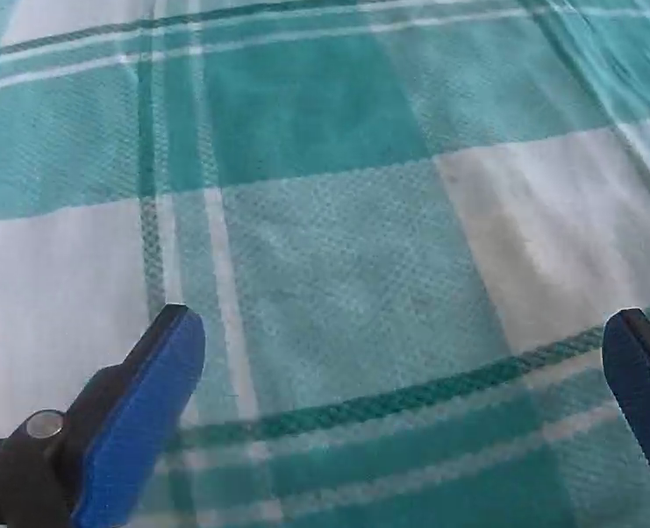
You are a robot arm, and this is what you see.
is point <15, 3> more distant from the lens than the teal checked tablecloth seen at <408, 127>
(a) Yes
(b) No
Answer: a
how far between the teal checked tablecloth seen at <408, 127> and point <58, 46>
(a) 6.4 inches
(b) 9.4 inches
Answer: a
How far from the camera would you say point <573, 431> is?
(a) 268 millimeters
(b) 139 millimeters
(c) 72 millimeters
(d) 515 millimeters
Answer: b
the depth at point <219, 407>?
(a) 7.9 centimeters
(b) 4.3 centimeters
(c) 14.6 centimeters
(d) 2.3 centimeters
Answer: c
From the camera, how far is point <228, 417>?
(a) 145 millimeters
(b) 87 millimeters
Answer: a
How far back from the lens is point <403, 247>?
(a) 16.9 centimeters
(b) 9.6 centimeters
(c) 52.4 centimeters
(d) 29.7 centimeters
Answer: a
